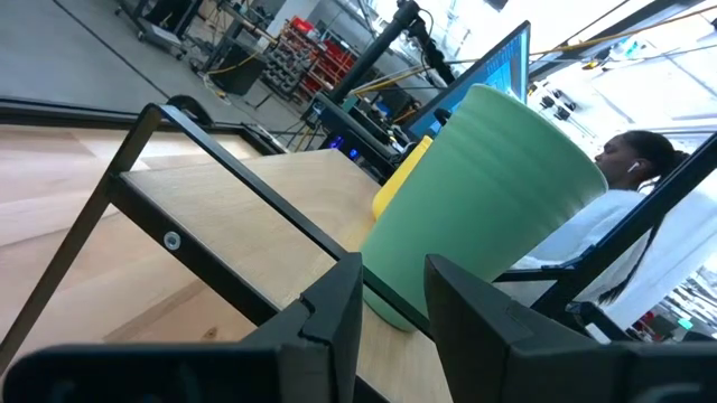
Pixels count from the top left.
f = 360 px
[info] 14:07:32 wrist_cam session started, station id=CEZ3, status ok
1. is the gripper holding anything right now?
no, there's nothing between its fingers.
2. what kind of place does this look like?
it looks like a busy lab or workshop with equipment all around.
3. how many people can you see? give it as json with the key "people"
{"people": 1}
4. What distance is the spot at (x=667, y=110) from the camera at in millimetres? Roughly is fine.
Approximately 3608 millimeters.
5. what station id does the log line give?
the station id is CEZ3.
